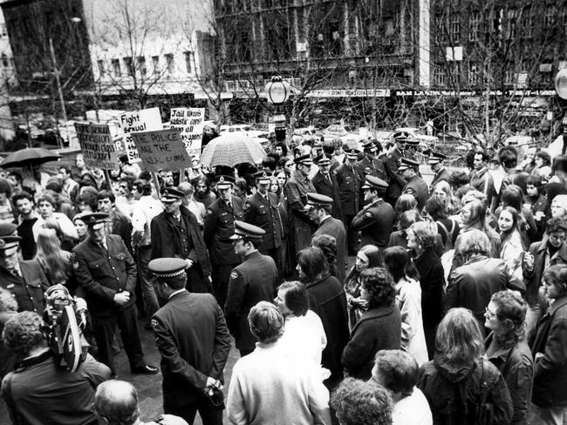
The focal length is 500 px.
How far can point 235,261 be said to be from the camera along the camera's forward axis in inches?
292

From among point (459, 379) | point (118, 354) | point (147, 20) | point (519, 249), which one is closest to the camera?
point (459, 379)

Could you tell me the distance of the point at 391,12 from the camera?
2239 centimetres

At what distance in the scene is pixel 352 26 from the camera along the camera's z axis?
2478 centimetres

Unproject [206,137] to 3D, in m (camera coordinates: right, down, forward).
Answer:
(-2.52, -2.46, 16.16)

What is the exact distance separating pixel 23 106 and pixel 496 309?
3070 centimetres

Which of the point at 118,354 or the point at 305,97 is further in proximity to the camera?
the point at 305,97

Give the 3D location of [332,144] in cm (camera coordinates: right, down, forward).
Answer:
(127, -176, 1277)

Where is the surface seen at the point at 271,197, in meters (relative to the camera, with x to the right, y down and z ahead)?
(-0.19, -0.25, 7.98)

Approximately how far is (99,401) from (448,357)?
2.13 meters

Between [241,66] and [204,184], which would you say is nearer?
[204,184]

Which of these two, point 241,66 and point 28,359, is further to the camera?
point 241,66

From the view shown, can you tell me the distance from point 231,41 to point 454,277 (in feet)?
70.6

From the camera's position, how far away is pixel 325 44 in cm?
2258

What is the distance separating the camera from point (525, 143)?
42.3 feet

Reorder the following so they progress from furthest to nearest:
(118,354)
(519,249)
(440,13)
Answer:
1. (440,13)
2. (118,354)
3. (519,249)

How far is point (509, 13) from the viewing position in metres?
13.1

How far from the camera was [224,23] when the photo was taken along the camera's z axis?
77.6ft

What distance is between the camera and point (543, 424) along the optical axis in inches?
186

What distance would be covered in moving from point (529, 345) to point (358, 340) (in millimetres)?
2105

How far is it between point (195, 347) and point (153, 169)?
14.5ft

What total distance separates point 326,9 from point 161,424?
26.2 m

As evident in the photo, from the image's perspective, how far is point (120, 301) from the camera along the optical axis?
5.64m
